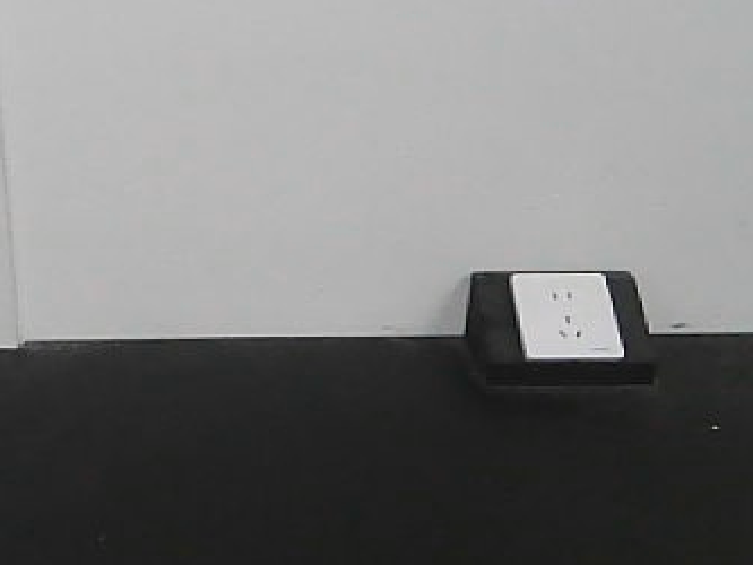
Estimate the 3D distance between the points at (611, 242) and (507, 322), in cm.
13.3
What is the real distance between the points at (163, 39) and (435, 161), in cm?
26.1
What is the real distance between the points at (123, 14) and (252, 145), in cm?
16.0
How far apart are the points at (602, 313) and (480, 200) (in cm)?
14.8
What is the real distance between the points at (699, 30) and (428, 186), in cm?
26.1
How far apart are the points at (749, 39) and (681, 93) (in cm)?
6.9
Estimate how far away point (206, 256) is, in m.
1.022
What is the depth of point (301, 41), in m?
0.937
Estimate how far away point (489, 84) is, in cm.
95.3
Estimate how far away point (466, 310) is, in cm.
103.6
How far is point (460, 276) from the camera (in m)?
1.024
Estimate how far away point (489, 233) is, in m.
1.010
